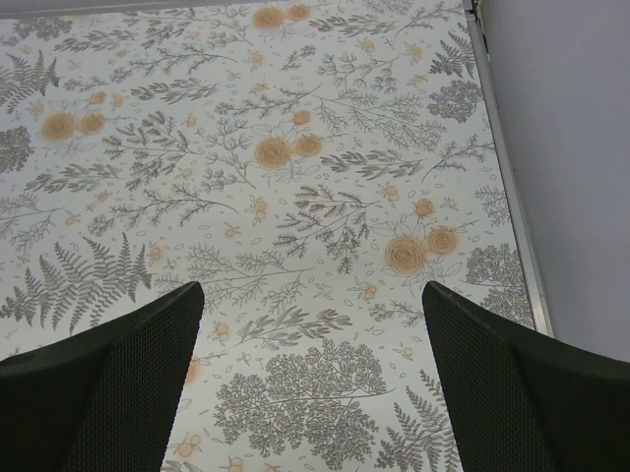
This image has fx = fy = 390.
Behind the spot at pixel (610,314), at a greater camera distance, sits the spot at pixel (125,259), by 8cm.
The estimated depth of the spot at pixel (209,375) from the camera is 35cm.
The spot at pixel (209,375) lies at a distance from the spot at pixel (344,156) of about 26cm.
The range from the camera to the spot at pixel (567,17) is 35cm.
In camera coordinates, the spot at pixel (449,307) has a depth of 12cm.
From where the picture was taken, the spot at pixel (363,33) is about 48cm away.
